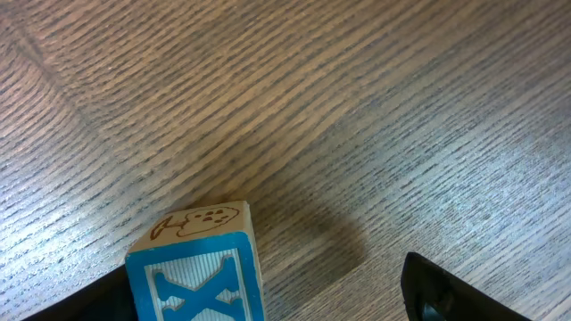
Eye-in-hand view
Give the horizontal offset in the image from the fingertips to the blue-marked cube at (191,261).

Left 0.8 inches.

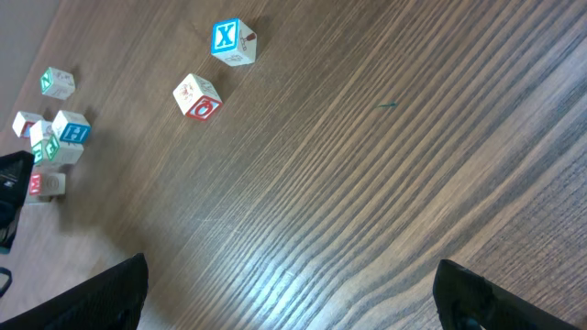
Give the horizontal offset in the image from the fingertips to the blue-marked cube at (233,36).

Left 2.0 inches.

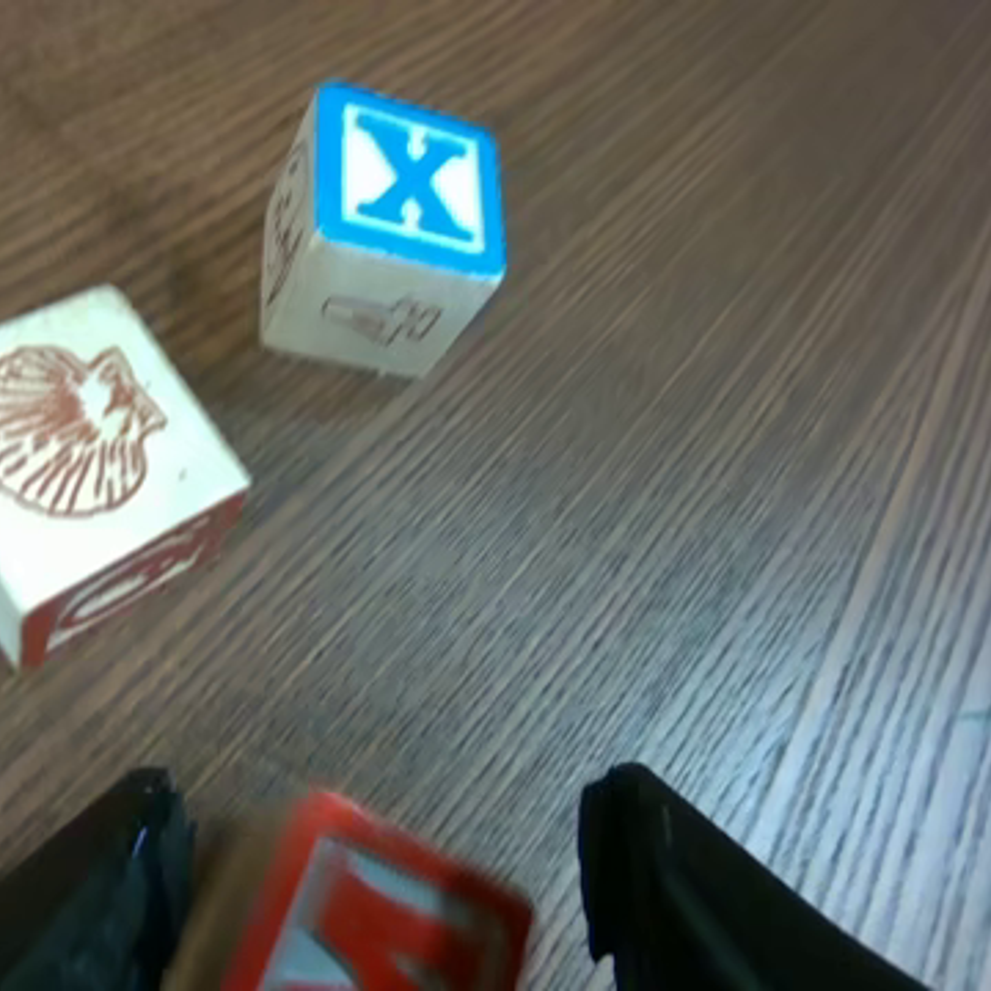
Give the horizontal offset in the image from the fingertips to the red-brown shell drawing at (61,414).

Left 1.4 inches.

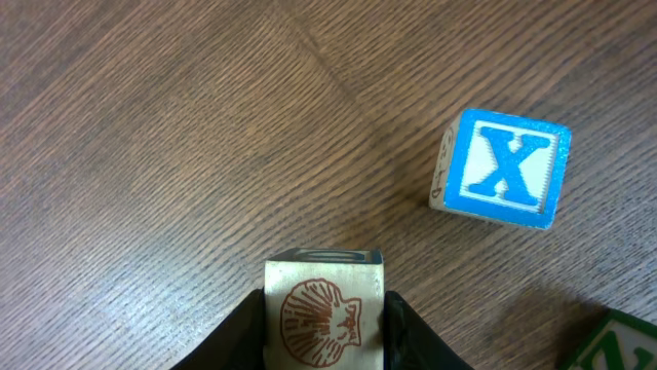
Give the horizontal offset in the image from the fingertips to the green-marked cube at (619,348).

Right 3.5 inches.

